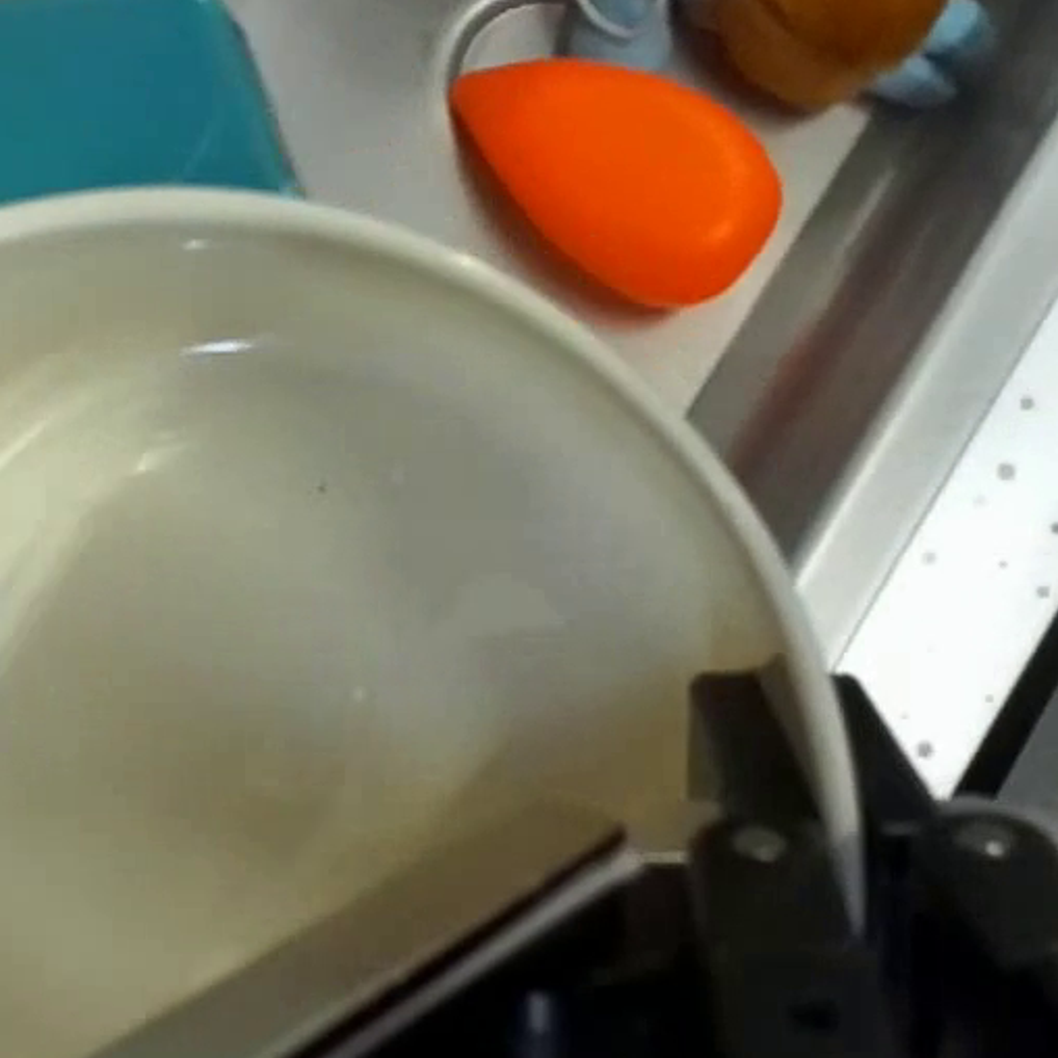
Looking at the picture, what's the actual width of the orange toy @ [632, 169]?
38 mm
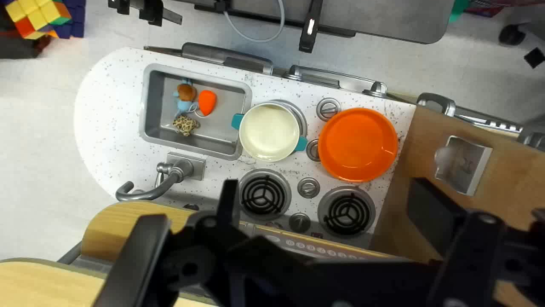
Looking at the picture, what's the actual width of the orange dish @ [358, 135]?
162 mm
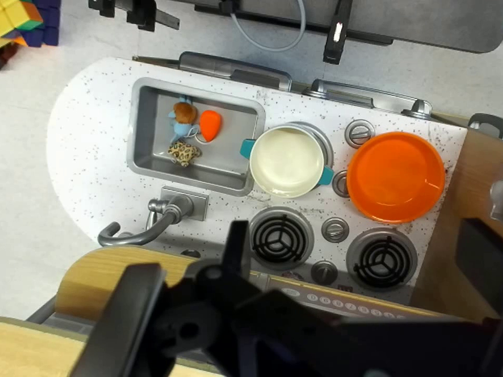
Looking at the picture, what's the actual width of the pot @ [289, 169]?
131 mm
